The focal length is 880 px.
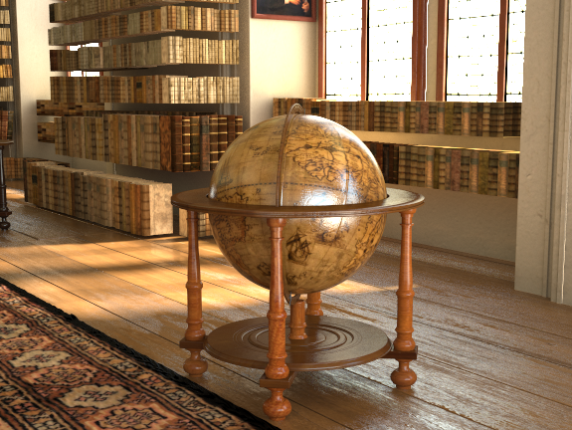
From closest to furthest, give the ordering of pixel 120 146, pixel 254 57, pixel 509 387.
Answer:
1. pixel 509 387
2. pixel 254 57
3. pixel 120 146

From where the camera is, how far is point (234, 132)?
9.62 metres

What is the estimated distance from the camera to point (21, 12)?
52.7ft

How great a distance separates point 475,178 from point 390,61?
7.22ft

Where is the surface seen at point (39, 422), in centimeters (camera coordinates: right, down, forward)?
(-111, 94, 397)

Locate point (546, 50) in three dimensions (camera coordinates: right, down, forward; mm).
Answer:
(1891, -1193, 6410)

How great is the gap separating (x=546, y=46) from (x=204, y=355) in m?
3.39

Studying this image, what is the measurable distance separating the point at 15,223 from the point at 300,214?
740cm

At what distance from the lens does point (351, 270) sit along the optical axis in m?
4.31

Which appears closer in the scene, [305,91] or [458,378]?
[458,378]

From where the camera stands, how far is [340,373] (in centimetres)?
473

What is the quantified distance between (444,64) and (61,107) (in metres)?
8.69

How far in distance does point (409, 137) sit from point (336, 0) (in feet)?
6.24

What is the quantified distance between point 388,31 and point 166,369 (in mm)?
5454

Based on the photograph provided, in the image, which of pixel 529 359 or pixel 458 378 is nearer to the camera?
pixel 458 378

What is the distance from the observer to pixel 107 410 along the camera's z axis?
4.11 meters

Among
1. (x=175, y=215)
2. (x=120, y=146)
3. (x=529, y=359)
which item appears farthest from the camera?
(x=175, y=215)

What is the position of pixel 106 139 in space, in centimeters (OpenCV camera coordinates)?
(-217, -91, 1077)

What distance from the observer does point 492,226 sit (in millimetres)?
8160

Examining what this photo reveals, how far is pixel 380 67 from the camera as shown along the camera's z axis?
9281 millimetres

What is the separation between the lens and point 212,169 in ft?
31.2

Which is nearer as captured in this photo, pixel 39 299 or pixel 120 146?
pixel 39 299

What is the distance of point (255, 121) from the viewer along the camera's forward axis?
32.3 ft
